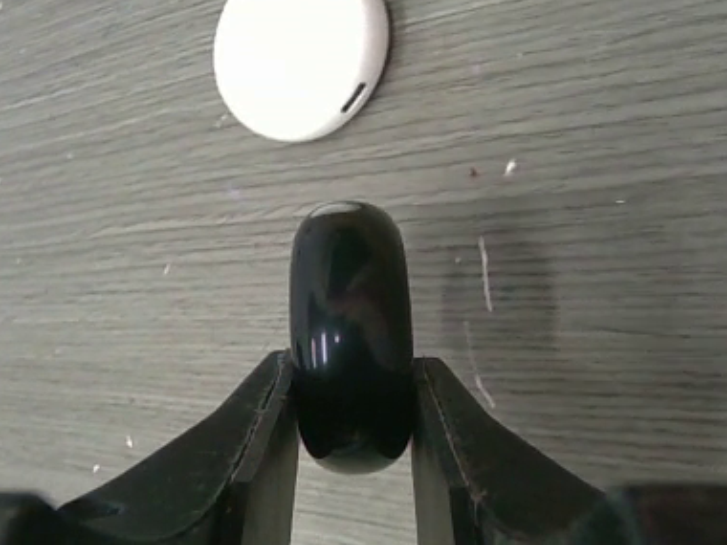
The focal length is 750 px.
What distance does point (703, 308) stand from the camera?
14.6cm

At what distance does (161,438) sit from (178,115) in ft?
0.32

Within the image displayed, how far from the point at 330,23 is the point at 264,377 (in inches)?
3.64

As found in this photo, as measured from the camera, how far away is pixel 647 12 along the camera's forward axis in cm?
15.6

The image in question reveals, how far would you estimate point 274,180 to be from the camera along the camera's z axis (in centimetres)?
20.9

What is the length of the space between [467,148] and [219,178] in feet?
0.26

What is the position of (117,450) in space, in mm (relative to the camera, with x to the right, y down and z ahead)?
(-78, 56, 237)

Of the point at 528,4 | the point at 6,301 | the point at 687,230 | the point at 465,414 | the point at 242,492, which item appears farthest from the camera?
the point at 6,301

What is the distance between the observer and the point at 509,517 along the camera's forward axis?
0.07 metres

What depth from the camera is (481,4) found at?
17.7 centimetres

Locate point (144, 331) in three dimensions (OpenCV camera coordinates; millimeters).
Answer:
(-68, 18, 233)

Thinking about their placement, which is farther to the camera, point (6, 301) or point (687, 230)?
point (6, 301)

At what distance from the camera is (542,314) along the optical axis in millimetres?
163

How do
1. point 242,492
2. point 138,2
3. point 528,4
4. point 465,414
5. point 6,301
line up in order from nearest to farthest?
1. point 242,492
2. point 465,414
3. point 528,4
4. point 138,2
5. point 6,301

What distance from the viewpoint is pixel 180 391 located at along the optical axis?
223mm

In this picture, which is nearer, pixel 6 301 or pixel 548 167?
pixel 548 167

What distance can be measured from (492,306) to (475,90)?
5.1 cm

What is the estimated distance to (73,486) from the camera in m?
0.25

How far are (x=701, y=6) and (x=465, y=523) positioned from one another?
0.413 feet

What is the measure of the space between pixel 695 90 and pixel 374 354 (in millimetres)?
87

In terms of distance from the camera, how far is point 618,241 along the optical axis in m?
0.16

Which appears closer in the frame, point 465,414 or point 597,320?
point 465,414

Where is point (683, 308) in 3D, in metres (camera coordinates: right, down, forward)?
(0.063, 0.007, 0.148)
